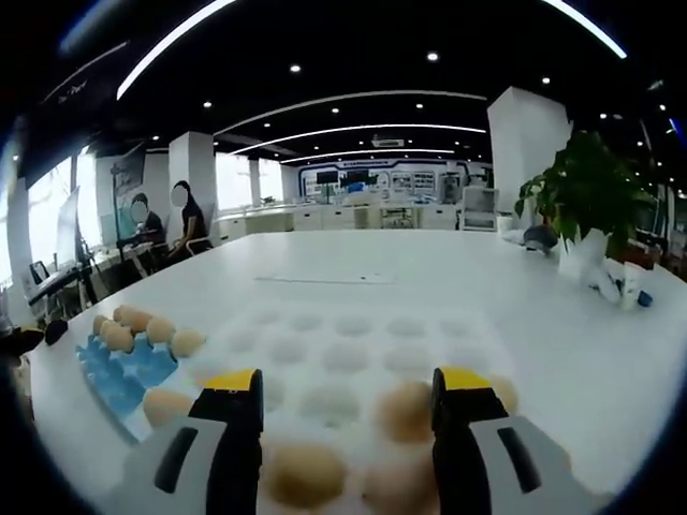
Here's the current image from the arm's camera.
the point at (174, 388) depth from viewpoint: 12.6 cm.
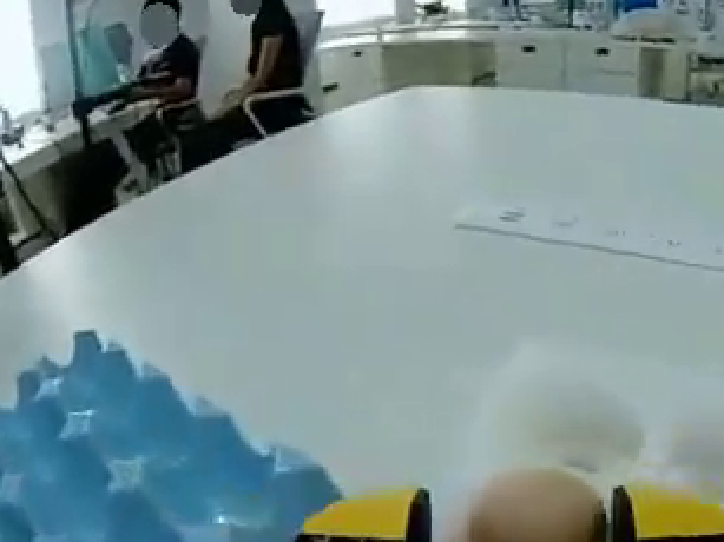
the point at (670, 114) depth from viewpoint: 63.2 cm.
